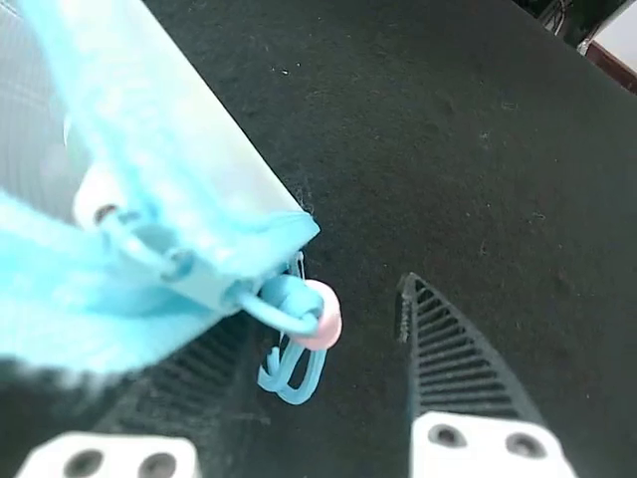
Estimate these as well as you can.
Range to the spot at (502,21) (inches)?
Approximately 14.0 in.
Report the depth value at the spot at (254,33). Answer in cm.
That's 29.2 cm.
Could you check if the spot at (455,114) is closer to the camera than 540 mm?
yes
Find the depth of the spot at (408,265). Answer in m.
Around 0.258 m.
